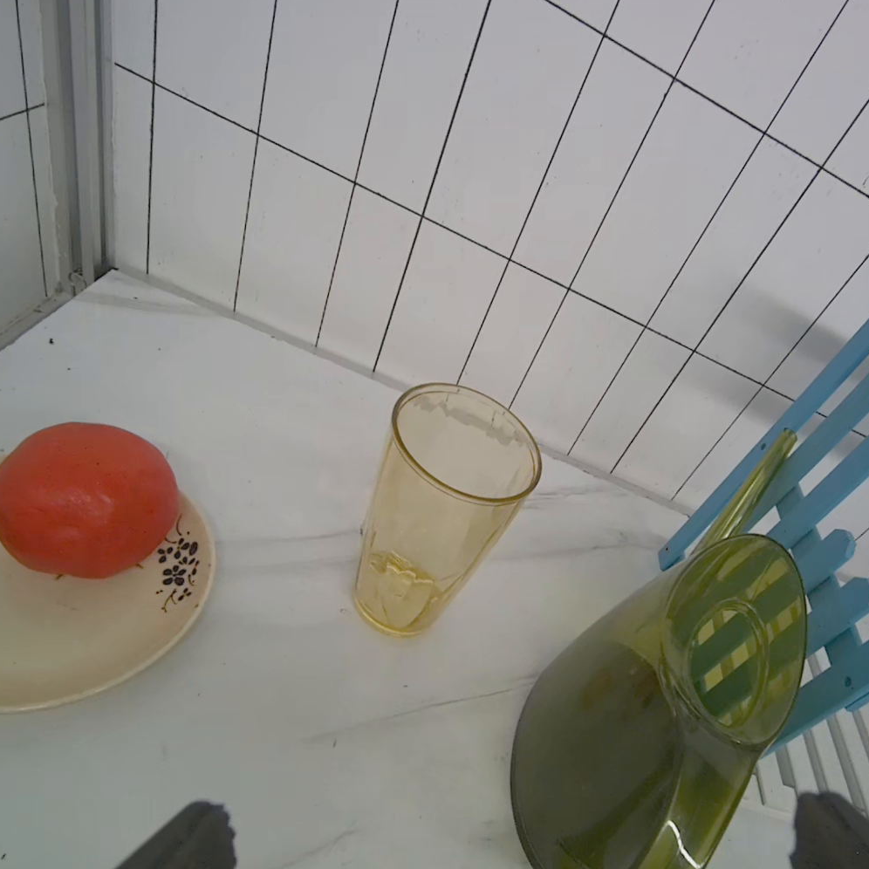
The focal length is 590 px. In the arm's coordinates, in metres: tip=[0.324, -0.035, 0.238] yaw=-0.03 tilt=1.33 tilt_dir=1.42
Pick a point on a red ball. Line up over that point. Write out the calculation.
Red ball: pixel (82, 497)
Going straight down, the gripper lands: below the picture
Error right in the picture ≈ -0.135 m
Error up in the picture ≈ 0.168 m
Picture right, in the arm's axes = (cos(yaw), sin(yaw)) = (cos(-0.03), sin(-0.03)) = (1.000, -0.030)
Picture up, in the arm's axes = (-sin(yaw), cos(yaw)) = (0.030, 1.000)
Move = error right × picture right + error up × picture up = -0.135 × (1.000, -0.030) + 0.168 × (0.030, 1.000) = (-0.130, 0.172) m
Goal = tip + move = (0.324, -0.035) + (-0.130, 0.172) = (0.194, 0.137) m
Length of the move = √((-0.130)² + 0.172²) = 0.216 m
Lined up already (within 0.02 m)? 0.216 ≥ 0.02, so no
